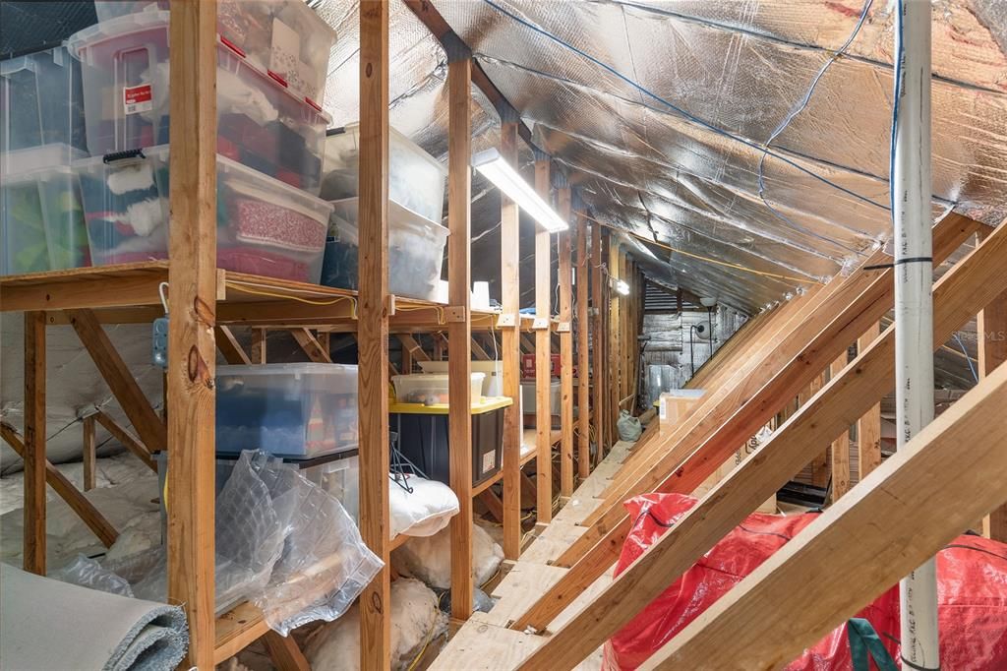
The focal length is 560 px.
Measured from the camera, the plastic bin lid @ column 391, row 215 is 1.93 m away.
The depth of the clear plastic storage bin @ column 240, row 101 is 1.42 m.
